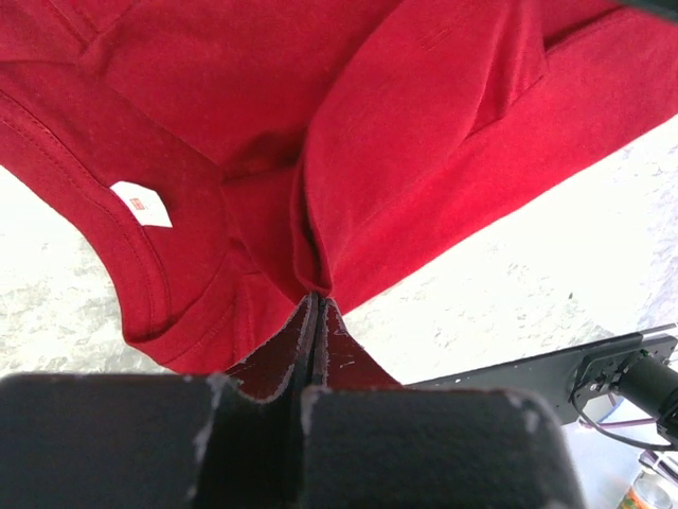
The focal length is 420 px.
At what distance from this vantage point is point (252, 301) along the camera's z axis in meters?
0.244

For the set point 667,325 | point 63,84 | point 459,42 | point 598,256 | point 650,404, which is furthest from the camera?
point 667,325

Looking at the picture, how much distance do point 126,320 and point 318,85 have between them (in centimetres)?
16.5

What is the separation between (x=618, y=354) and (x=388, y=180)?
0.454m

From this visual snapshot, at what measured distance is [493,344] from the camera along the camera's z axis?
15.67 inches

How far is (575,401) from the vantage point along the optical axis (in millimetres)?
514

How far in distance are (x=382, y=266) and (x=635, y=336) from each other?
1.415ft

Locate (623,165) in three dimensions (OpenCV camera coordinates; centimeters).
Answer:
(25.4, -8.1, 36.4)

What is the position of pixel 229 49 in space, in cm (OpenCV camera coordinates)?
(-5.1, -9.7, 19.2)

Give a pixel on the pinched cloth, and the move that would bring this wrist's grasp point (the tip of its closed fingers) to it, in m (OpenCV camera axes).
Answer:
(350, 212), offset (0.012, -0.041, 0.067)

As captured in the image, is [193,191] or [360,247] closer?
[193,191]

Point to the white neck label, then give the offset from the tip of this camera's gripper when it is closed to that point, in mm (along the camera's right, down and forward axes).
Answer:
(141, 205), offset (-92, -44, 56)

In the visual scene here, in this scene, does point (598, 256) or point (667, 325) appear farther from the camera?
point (667, 325)

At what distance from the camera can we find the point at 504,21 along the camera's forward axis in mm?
229

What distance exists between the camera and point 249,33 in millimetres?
193

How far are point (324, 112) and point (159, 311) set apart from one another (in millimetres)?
143

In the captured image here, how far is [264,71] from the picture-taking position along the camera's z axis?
20.3cm

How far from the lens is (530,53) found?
0.844 feet

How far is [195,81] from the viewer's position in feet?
0.625
